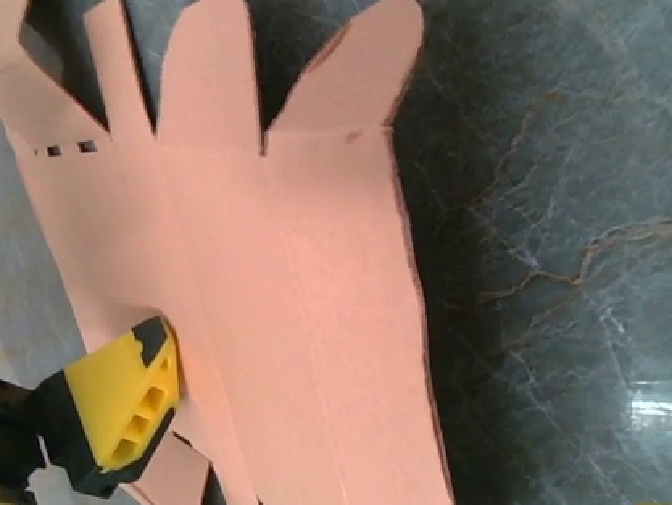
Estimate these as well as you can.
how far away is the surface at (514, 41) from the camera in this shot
4 inches
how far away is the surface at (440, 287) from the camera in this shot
6 inches
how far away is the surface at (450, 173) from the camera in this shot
5 inches
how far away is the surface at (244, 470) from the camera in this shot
10 inches
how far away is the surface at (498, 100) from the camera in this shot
5 inches
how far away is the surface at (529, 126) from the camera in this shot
4 inches
